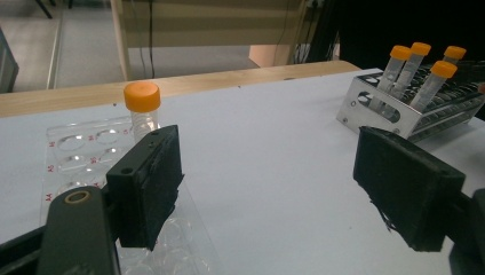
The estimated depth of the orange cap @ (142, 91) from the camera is one hundred fifty millimetres.
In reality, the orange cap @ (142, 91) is twenty millimetres wide.
